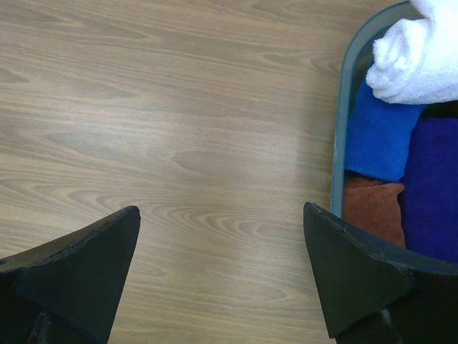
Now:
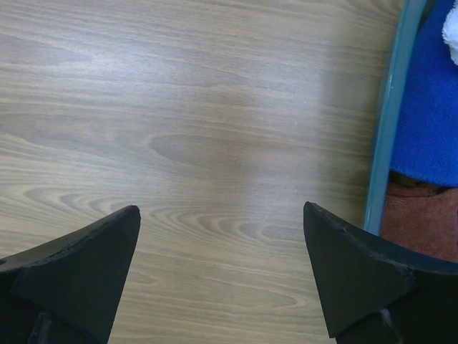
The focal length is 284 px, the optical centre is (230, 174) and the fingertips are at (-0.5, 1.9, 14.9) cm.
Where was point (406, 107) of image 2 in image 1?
[353, 127]
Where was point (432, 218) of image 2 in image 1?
[378, 201]
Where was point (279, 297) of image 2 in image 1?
[271, 290]
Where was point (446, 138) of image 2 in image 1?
[379, 145]
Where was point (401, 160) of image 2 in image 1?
[353, 161]
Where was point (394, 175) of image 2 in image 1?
[350, 176]
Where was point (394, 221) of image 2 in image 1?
[353, 205]
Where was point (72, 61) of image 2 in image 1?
[123, 97]
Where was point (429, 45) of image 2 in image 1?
[364, 89]
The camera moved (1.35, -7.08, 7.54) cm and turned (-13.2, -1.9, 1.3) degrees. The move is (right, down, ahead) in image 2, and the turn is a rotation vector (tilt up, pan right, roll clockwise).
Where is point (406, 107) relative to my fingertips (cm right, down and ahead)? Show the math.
In image 1: (353, 127)
Lens distortion: small
Corrected for the turn = (353, 127) rotated by (13.2, 1.9, -1.3) degrees = (372, 51)
Disparity in y = 51 − 107 = -56 px
Pixels from centre = 51 − 174 = -123 px
Depth = (focal length × move down − pixels from centre × move ahead) / disparity = (284 × (-7.08) − (-123) × 7.54) / (-56) = (-2010.72 − (-927.42)) / (-56) = -1083.3 / (-56) = 19.3 cm
Right of the camera = (x − centre x) × depth / focal length = (406 − 230) × 19.3 / 284 = 12.0 cm
Down from the camera = (y − centre y) × depth / focal length = (107 − 174) × 19.3 / 284 = -4.6 cm
Offset = (right, down, depth) − fingertips = (12.0, -4.6, 19.3) − (-0.5, 1.9, 14.9) = (12.5, -6.5, 4.4) cm
Between the fingers? no
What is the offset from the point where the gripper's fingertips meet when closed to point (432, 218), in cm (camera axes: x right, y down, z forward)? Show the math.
In image 1: (378, 201)
Lens distortion: small
Corrected for the turn = (378, 201) rotated by (13.2, 1.9, -1.3) degrees = (391, 132)
Disparity in y = 132 − 218 = -86 px
Pixels from centre = 132 − 174 = -42 px
Depth = (focal length × move down − pixels from centre × move ahead) / disparity = (284 × (-7.08) − (-42) × 7.54) / (-86) = (-2010.72 − (-316.68)) / (-86) = -1694.04 / (-86) = 19.7 cm
Right of the camera ≈ 14.2 cm
Down from the camera ≈ 3.2 cm
Offset = (right, down, depth) − fingertips = (14.2, 3.2, 19.7) − (-0.5, 1.9, 14.9) = (14.7, 1.3, 4.8) cm
Between the fingers? no
